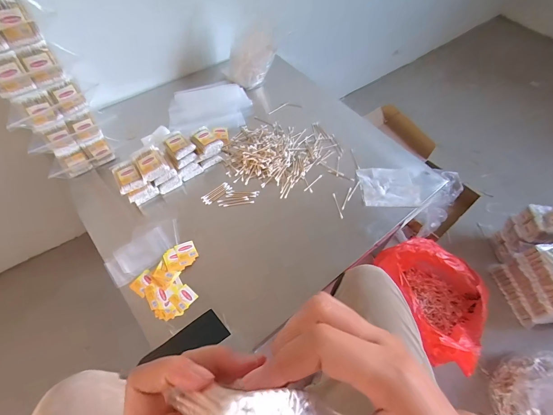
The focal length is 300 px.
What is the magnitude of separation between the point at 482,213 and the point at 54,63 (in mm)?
1440

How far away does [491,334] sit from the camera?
1.118 metres

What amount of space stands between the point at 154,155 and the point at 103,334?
2.513 feet

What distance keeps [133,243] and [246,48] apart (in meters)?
0.600

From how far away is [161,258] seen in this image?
62.2 centimetres

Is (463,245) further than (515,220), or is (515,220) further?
(463,245)

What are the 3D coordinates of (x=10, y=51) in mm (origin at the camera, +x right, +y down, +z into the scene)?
(-447, -263, 507)

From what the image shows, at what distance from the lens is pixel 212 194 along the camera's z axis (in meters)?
0.721

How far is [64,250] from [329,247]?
945mm

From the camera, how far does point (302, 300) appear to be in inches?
30.89

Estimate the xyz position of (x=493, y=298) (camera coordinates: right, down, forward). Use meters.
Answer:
(0.791, 0.333, 1.098)

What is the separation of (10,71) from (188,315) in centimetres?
53.5

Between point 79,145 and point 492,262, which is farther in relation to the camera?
point 492,262

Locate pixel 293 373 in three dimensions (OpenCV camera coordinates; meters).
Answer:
(0.008, 0.082, 0.148)

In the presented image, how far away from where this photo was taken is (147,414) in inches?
6.55

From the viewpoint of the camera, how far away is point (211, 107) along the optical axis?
2.765ft

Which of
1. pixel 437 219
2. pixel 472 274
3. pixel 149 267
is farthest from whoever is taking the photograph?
pixel 437 219

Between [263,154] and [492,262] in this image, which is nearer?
[263,154]

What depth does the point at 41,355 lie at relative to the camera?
39.10 inches

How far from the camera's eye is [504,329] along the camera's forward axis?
1.069 metres

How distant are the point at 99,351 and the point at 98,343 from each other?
25 mm

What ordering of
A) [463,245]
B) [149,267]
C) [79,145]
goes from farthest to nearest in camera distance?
[463,245]
[79,145]
[149,267]

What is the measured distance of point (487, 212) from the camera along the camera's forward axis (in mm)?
1206
